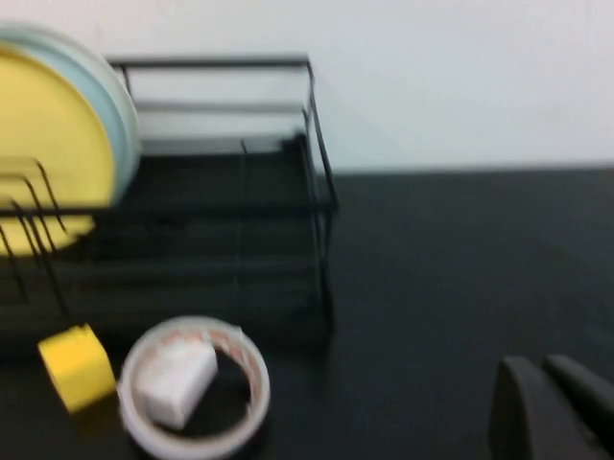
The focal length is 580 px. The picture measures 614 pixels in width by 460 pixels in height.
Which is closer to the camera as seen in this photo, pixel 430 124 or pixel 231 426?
pixel 231 426

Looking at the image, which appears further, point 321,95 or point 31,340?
point 321,95

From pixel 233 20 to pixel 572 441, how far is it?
600 millimetres

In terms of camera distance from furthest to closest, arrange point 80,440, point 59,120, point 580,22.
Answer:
1. point 580,22
2. point 59,120
3. point 80,440

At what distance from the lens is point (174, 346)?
40.6cm

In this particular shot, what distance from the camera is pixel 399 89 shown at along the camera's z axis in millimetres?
673

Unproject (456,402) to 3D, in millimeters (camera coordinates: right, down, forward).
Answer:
(107, 113, 415)

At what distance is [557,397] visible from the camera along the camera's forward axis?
97 millimetres

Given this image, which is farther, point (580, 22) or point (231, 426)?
point (580, 22)

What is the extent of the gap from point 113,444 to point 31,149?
277 mm

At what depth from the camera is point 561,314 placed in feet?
1.618

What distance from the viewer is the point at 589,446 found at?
3.30 inches

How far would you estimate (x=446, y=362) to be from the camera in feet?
1.454

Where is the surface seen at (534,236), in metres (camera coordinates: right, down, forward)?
(0.230, -0.006, 0.586)

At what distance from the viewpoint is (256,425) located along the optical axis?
37.6 centimetres

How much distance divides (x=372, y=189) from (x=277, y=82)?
0.164m

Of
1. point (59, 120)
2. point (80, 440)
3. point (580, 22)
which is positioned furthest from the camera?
point (580, 22)

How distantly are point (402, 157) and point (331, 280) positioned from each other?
0.270 metres

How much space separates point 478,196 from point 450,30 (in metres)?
0.184

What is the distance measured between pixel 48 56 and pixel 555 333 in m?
0.466

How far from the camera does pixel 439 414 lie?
40.5 centimetres

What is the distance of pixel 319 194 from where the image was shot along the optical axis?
61.6 centimetres

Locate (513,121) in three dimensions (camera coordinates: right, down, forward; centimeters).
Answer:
(25.2, -14.7, 70.8)
